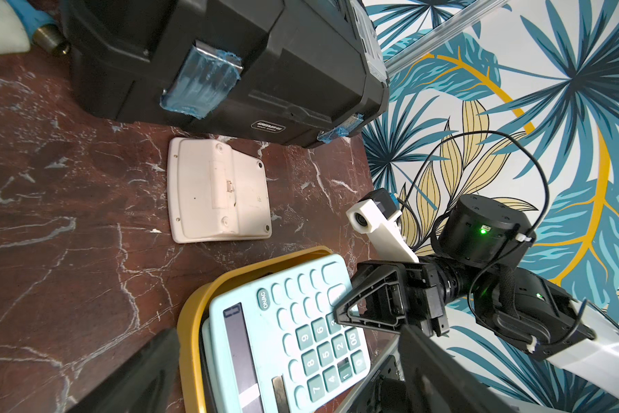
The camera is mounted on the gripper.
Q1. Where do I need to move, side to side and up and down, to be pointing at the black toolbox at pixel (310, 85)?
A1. right: 0.025 m and up: 0.084 m

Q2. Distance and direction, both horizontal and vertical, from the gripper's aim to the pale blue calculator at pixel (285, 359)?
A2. left: 0.003 m and down: 0.118 m

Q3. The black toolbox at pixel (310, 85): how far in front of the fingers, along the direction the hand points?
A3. about 0.228 m

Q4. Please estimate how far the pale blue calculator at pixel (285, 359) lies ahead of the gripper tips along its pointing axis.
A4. about 0.063 m

